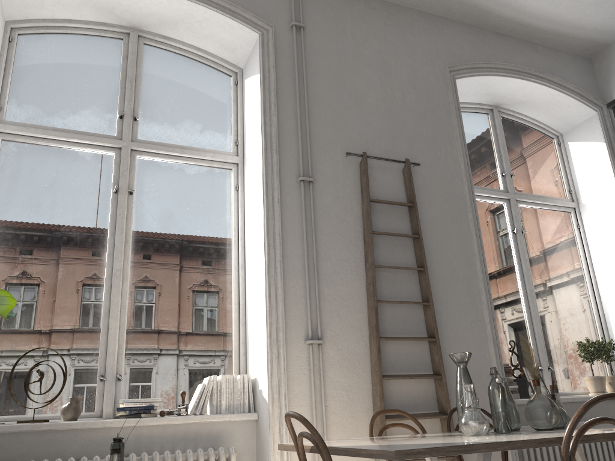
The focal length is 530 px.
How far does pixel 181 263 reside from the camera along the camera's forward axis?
3.84 meters

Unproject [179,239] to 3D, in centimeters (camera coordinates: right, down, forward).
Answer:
(-94, 3, 390)

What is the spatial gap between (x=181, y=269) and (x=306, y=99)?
1.58 meters

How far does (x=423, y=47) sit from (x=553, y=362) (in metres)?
3.11

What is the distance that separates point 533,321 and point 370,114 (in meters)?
2.43

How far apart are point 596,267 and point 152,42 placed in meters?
4.70

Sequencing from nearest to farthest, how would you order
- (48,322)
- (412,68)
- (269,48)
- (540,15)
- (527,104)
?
(48,322) → (269,48) → (412,68) → (540,15) → (527,104)

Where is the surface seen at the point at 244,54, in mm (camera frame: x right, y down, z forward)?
(-516, -1488, 4382)

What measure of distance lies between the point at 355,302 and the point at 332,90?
171cm

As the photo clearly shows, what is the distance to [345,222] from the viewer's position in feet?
12.7

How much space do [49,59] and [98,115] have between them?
0.55m

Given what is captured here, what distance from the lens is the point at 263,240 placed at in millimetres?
3610

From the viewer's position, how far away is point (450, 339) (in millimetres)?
3906

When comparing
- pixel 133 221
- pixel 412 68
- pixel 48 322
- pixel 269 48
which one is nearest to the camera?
pixel 48 322

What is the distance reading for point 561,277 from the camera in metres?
5.26

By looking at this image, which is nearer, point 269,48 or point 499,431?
point 499,431

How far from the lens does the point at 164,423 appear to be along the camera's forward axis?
318cm

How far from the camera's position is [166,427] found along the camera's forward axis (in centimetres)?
324

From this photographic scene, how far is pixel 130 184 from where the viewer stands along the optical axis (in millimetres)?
3870

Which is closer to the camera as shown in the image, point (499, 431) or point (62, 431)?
point (499, 431)

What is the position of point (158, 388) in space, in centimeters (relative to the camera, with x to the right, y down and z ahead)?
(-98, 101, 351)

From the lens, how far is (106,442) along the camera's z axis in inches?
122

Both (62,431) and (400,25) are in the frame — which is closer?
(62,431)
